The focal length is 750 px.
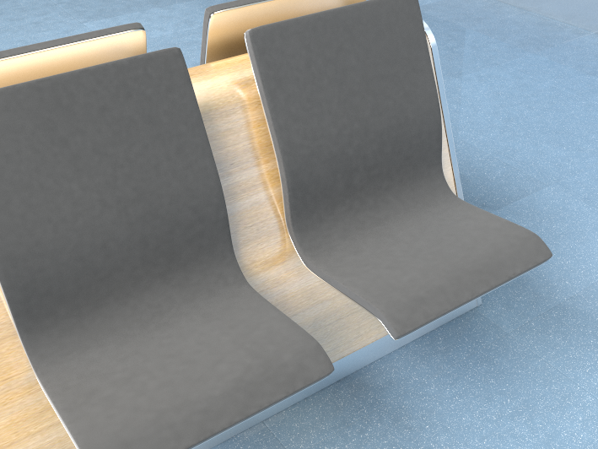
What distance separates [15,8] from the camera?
4873 millimetres

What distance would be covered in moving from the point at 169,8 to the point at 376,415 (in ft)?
11.7

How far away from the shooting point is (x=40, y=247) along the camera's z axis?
1.51 meters

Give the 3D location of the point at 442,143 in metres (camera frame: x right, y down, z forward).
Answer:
(0.40, -0.23, 2.08)

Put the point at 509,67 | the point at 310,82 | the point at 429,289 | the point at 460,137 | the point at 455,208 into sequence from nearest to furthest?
the point at 429,289, the point at 310,82, the point at 455,208, the point at 460,137, the point at 509,67

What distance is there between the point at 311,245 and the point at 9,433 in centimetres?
78

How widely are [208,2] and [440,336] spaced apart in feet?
11.1

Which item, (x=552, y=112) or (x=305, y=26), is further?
(x=552, y=112)

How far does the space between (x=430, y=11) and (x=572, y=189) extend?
7.07 ft

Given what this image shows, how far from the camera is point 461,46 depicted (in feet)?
13.3

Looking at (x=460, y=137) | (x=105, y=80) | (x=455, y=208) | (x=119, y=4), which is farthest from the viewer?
(x=119, y=4)

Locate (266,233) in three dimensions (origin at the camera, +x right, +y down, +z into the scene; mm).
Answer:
(-78, 22, 1836)

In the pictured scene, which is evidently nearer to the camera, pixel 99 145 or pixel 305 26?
pixel 99 145

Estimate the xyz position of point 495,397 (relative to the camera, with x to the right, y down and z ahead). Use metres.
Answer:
(0.51, 0.45, 1.92)

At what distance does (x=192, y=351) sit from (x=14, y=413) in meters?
0.40

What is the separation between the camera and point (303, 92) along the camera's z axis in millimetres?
1759

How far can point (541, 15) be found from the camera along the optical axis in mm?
4423

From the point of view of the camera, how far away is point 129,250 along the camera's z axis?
5.27 feet

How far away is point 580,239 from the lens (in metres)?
2.49

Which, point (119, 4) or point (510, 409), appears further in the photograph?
point (119, 4)

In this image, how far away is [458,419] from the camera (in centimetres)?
186

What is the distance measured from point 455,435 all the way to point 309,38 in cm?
102

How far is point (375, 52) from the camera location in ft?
6.06
